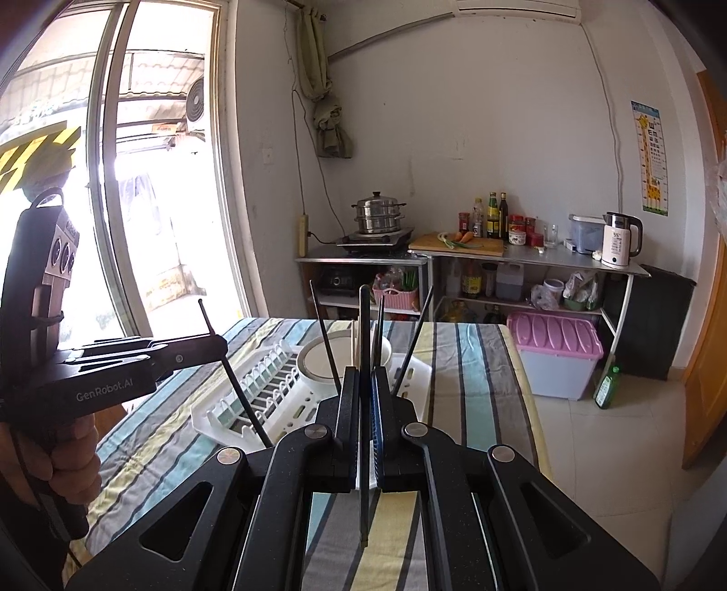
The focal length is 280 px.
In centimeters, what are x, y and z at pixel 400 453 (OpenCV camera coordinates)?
(1.1, 4.3, 7.2)

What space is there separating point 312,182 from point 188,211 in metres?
1.898

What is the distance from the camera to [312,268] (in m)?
1.643

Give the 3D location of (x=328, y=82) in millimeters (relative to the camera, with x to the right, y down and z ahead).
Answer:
(-201, -1347, 1290)

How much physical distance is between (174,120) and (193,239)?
55.82 inches

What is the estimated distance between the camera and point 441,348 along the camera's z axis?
55.5 cm

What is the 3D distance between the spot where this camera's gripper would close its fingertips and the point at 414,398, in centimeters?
32.1

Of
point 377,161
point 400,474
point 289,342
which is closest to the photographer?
point 400,474

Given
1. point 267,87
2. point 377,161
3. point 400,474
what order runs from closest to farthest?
point 400,474 < point 267,87 < point 377,161

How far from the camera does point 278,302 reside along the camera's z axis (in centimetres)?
146.2

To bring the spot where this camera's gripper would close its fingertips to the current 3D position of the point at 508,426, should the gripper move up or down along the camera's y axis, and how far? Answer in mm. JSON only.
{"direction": "down", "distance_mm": 141}

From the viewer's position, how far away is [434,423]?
37.7 centimetres

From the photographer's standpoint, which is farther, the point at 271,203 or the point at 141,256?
the point at 141,256

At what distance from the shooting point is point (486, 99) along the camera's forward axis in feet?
3.717

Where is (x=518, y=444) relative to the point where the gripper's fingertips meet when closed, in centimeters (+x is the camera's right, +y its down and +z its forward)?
(21.5, 15.6, 17.7)

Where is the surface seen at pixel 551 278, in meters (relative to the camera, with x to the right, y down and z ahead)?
(1.089, -0.154, 1.336)

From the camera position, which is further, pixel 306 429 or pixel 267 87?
pixel 267 87

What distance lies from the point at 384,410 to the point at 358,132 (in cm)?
182.6

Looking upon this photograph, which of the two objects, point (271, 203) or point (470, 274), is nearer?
point (271, 203)

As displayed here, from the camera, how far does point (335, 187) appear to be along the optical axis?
1.741 m

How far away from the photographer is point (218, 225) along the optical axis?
1.251 m

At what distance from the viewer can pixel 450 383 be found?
0.453m

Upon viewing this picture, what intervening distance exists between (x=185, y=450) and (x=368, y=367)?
0.418 meters

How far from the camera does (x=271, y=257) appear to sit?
54.00 inches

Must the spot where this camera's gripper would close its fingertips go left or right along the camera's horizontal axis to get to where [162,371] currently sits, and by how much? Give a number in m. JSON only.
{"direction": "left", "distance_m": 0.107}

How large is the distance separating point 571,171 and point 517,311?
2.850 ft

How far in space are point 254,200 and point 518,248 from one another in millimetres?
1295
